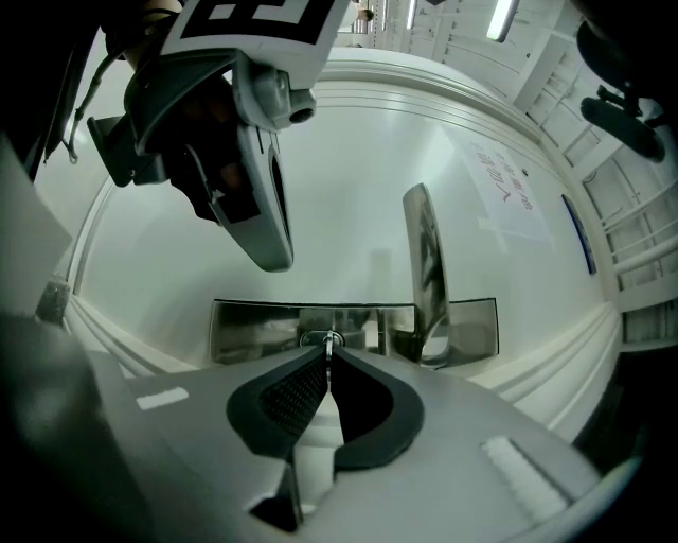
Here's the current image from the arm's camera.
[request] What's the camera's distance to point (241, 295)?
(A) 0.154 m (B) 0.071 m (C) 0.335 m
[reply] A
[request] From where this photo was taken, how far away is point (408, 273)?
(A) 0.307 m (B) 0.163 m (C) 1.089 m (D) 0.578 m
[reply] B
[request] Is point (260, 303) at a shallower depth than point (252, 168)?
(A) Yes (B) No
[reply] B
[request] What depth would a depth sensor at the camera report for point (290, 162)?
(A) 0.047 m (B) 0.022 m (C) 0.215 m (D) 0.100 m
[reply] C
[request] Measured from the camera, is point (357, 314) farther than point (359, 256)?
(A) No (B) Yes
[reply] A
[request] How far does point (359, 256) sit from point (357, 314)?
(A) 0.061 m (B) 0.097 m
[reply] A
